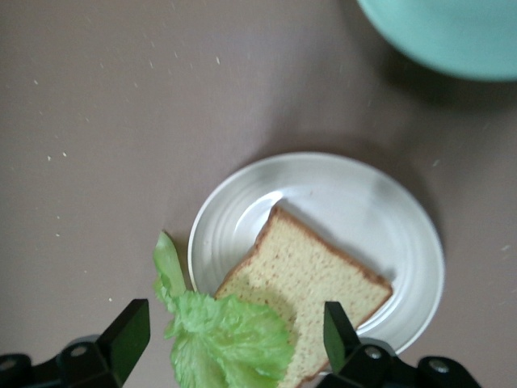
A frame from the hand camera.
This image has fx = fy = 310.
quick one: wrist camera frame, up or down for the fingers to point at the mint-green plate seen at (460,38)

Up.

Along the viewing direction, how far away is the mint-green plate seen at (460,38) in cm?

18.5 centimetres.

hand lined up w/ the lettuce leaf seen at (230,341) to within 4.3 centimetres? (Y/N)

N.

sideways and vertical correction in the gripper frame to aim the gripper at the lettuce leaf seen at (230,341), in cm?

Left 1.2 centimetres and down 6.7 centimetres.

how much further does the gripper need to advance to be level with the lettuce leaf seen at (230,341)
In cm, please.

7.8 centimetres.

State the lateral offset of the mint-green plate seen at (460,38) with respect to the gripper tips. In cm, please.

Right 13.1 centimetres.

